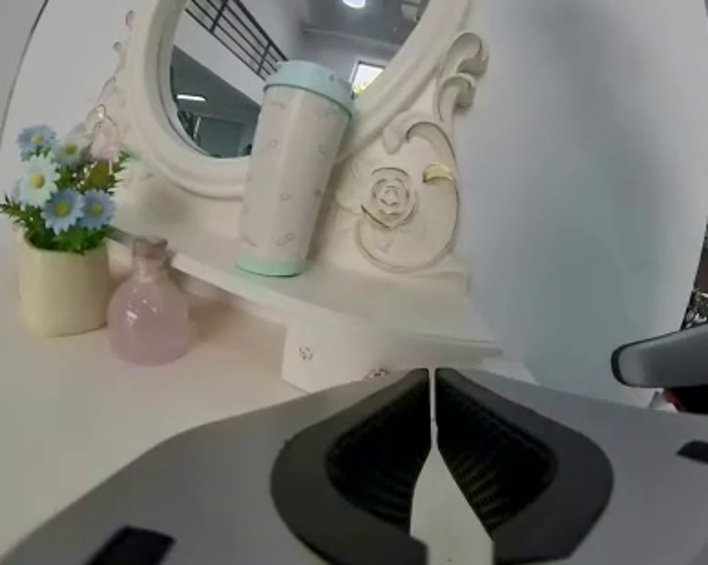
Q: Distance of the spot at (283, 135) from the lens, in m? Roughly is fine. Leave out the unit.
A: 0.21
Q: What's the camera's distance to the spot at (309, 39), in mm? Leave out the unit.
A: 317
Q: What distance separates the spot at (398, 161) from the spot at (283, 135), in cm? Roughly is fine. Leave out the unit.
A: 14
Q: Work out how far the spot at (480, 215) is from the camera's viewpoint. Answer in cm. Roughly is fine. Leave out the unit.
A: 32
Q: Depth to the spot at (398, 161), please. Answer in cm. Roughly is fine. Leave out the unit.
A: 30
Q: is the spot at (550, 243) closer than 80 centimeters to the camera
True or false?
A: true
